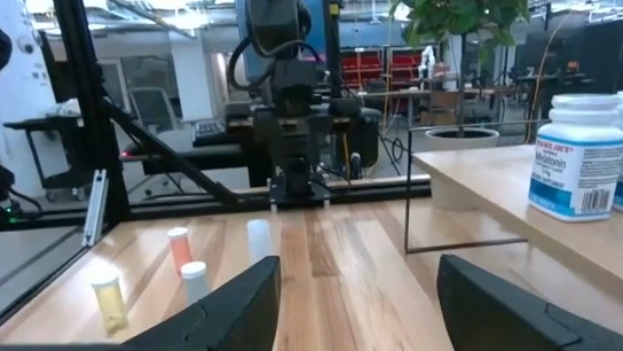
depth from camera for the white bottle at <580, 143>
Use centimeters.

23.9 centimeters.

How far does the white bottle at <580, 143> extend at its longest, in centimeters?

8.5 centimeters.

